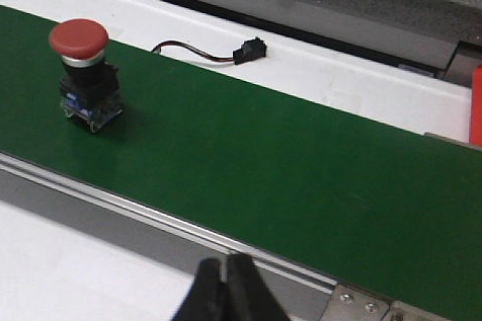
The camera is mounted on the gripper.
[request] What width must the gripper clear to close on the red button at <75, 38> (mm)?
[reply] That'd be about 36 millimetres.
